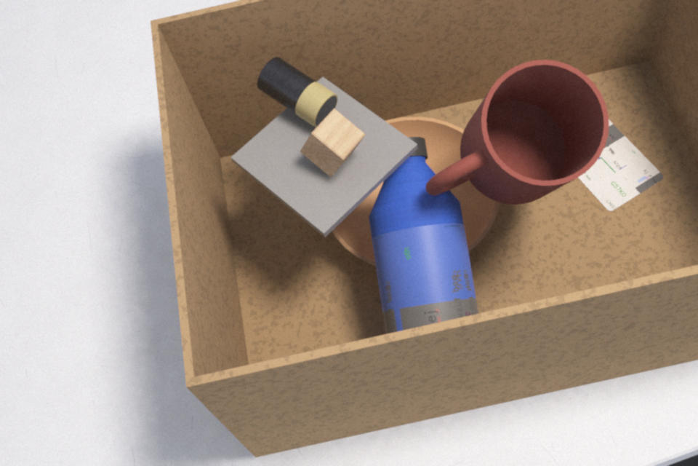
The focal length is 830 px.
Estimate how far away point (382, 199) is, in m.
0.553
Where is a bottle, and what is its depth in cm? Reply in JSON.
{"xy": [420, 250], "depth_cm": 53.3}
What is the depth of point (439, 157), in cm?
66.4
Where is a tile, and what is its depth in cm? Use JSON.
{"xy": [309, 180], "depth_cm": 54.5}
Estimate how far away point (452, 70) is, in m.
0.658
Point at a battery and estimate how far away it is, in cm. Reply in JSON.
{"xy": [297, 91], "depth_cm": 54.7}
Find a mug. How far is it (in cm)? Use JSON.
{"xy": [530, 135], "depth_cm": 57.2}
